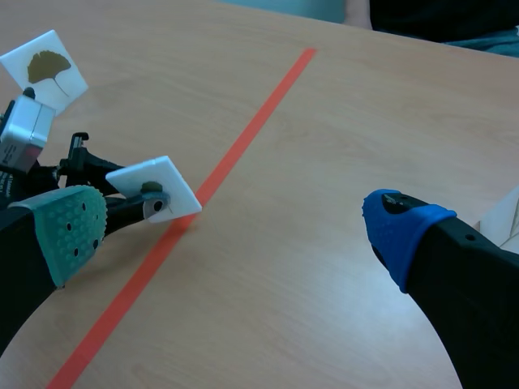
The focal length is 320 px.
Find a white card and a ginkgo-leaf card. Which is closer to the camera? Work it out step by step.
White card: at (126, 180), depth ~ 29.2 cm
Ginkgo-leaf card: at (40, 65), depth ~ 44.1 cm
Depths: 29.2 < 44.1
Closer: white card
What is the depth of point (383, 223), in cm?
10.1
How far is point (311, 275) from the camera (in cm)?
32.1
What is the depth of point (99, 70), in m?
0.551
